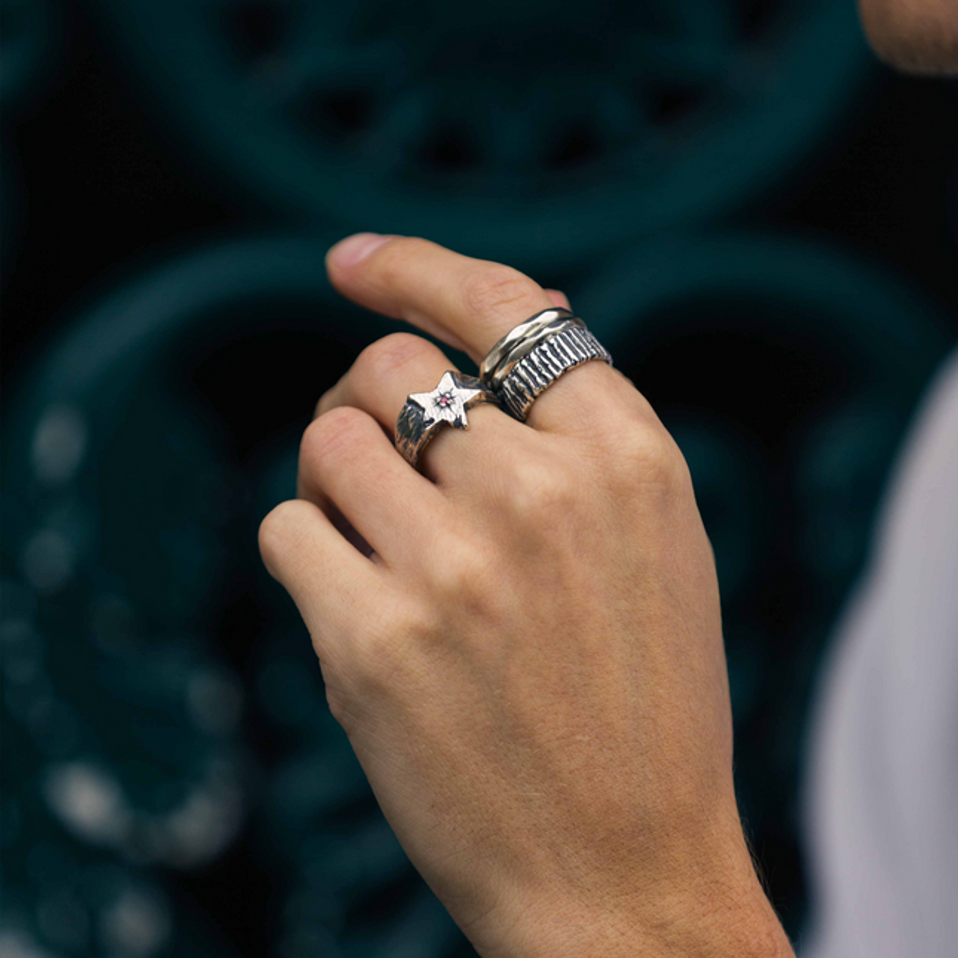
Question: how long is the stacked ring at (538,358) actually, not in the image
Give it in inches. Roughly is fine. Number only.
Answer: 1

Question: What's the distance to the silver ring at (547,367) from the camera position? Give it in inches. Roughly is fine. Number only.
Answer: 9

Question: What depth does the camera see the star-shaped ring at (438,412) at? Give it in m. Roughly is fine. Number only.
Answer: 0.24

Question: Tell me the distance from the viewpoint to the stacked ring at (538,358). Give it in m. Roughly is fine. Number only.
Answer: 0.24

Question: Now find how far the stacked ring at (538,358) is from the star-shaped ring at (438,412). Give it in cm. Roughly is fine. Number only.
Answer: 2

